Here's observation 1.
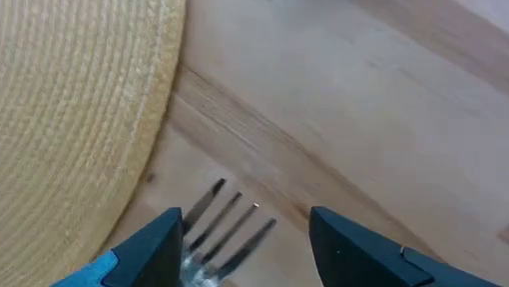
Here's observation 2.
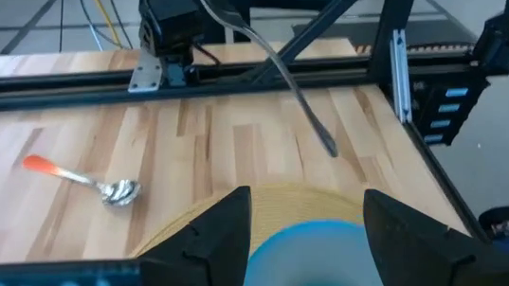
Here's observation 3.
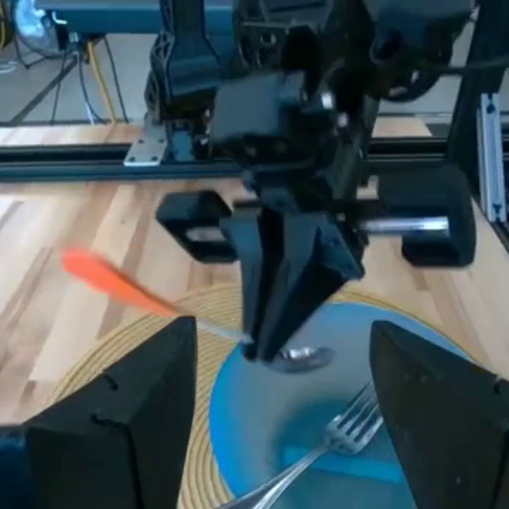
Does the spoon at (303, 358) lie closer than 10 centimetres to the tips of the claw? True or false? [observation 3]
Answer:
false
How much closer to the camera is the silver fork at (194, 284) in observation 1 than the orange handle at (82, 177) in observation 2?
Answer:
27.3 centimetres
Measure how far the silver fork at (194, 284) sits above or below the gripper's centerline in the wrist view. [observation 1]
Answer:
3.4 centimetres down
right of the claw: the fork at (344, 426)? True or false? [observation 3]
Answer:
true
